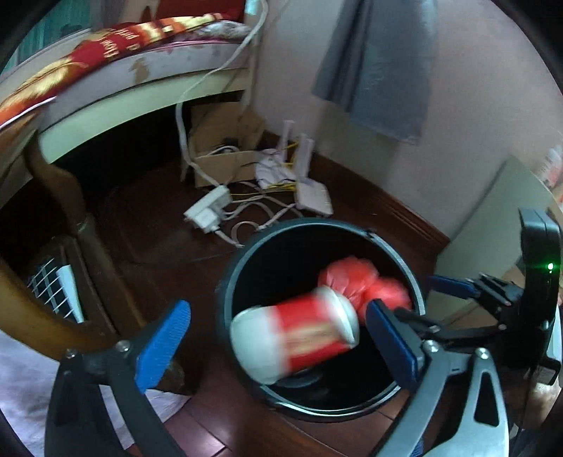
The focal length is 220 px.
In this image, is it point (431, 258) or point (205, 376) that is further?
point (431, 258)

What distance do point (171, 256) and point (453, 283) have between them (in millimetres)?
558

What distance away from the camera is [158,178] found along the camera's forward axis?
68.7 centimetres

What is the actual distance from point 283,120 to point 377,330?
838 mm

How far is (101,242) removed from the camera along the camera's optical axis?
1.285 ft

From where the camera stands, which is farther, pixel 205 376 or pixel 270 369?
pixel 205 376

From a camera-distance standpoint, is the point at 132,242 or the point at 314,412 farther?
the point at 132,242

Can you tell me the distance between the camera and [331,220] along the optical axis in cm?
28.5

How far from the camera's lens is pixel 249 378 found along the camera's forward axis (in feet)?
0.516

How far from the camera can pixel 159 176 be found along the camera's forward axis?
2.265ft

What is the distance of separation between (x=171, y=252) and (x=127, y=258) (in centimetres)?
13.1

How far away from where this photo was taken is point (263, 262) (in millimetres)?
286

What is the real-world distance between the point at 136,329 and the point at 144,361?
32.0 cm

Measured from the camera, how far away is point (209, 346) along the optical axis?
379 millimetres

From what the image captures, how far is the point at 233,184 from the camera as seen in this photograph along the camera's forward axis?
677mm

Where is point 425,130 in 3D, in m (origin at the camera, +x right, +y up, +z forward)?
(0.431, 0.316, 0.446)

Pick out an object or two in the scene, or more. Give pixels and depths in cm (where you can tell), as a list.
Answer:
- white power strip (208, 210): 53.5 cm
- open cardboard box (225, 154): 61.1 cm
- black round bin (243, 256): 23.8 cm
- wooden leg (67, 196)
- white router (312, 196): 63.8 cm

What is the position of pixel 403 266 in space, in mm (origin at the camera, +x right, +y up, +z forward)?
(167, -35, 243)
